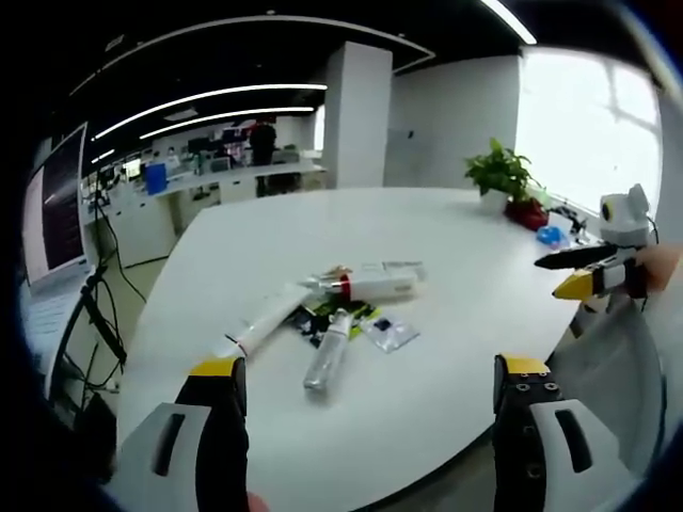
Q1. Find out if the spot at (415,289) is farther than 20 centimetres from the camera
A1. yes

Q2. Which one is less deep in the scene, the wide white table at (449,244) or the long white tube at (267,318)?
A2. the long white tube

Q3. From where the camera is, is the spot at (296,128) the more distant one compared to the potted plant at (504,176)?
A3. yes

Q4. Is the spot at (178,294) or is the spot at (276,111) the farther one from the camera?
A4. the spot at (276,111)

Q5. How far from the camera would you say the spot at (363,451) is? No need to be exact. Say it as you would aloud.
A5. sixteen centimetres

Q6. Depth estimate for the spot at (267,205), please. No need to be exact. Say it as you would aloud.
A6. eighty-nine centimetres

